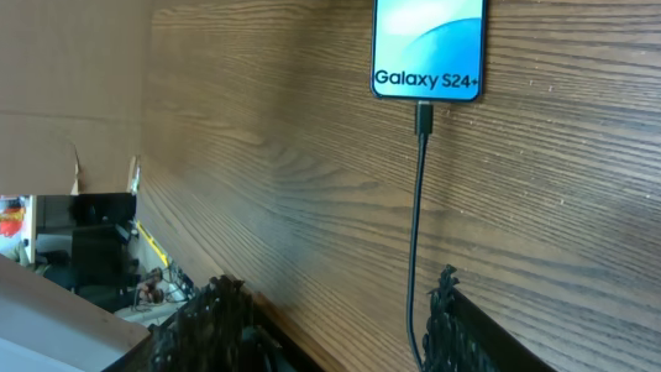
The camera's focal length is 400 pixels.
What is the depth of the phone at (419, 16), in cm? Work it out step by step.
True size ≈ 7.6 cm
Endpoints: (374, 15), (484, 19)
Size in pixels = √((484 − 374)² + (19 − 15)²) = 110 px
Distance = focal length × true size ÷ size in pixels = 400 × 7.6 ÷ 110 = 27.6 cm
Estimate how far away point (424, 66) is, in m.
0.281
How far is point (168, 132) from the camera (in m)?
0.716
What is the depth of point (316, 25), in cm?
41.4
